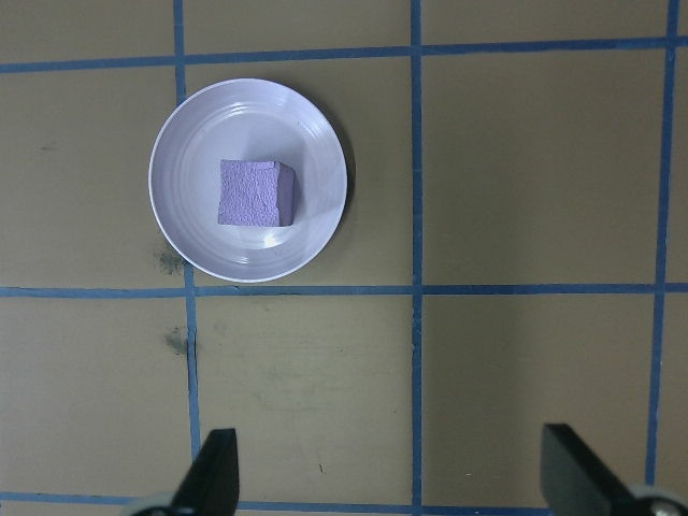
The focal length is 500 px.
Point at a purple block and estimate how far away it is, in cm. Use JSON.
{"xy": [256, 198], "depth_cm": 45.7}
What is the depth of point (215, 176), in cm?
51.6
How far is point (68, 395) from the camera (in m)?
0.556
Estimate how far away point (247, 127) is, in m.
0.508
